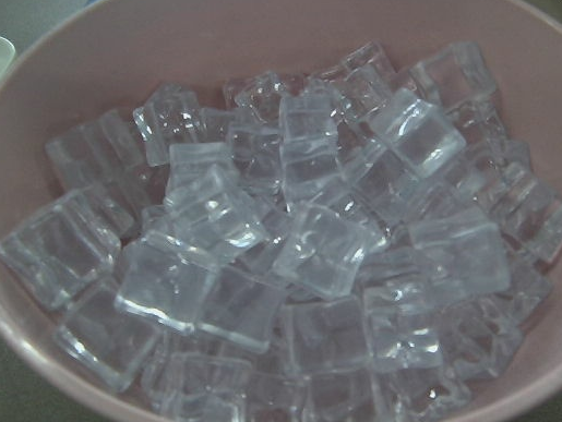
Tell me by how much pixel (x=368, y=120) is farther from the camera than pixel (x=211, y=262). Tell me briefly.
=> Just about 6.8 centimeters.
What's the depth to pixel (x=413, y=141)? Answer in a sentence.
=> That's 19.1 centimeters.
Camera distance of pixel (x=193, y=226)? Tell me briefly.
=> 17.0 centimeters.
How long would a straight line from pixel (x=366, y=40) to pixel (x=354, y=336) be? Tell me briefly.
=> Just about 14.1 centimeters.
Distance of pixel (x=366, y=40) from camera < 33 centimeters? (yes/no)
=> yes
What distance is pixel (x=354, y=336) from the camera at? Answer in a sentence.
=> That's 14.8 centimeters.
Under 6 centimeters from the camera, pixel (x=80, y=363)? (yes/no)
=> no
